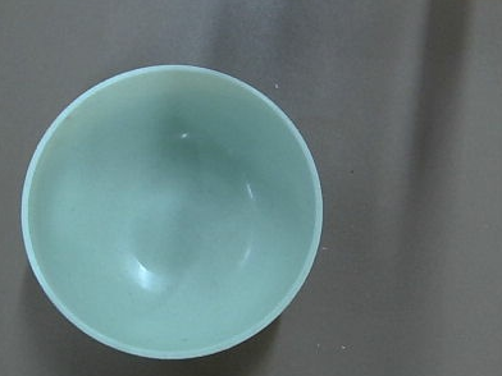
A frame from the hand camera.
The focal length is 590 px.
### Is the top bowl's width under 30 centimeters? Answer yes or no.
Yes.

